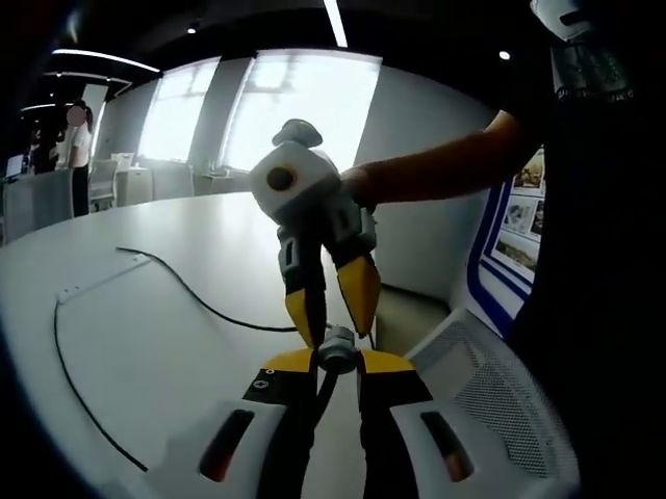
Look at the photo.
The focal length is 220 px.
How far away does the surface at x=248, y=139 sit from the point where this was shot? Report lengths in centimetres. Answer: 233 cm
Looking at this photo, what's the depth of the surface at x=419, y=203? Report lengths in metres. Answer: 2.11 m
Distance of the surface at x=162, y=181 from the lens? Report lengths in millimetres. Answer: 1248 mm
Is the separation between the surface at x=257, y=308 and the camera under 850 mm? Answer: yes
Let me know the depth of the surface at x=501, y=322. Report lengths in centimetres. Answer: 124 cm
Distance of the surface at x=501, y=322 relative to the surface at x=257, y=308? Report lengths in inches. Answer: 65 in
